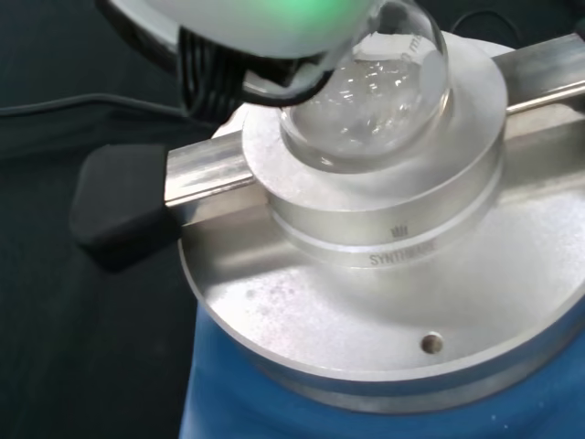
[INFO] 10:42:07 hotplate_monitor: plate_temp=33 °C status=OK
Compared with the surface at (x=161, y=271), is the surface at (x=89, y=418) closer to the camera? yes
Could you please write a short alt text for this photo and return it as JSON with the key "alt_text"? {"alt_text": "A clear round glass vessel resting in a silver metal holder on a blue base, seen from above against a dark background"}
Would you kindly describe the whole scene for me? A clear, rounded glass vessel sits in a stepped, round silver metal holder, which rests on a blue base. Shiny metal bars extend from the holder to either side, and the one on the left ends in a black grip. A white and black device with a green glow reaches in from the top, and the surface behind is dark.
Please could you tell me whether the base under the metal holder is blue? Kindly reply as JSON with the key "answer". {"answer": "yes"}
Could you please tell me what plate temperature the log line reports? The log line reports a plate temperature of 33 °C.
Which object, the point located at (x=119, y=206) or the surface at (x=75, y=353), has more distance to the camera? the surface at (x=75, y=353)
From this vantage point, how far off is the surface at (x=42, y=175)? around 38.4 centimeters
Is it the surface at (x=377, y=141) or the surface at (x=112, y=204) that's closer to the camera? the surface at (x=377, y=141)
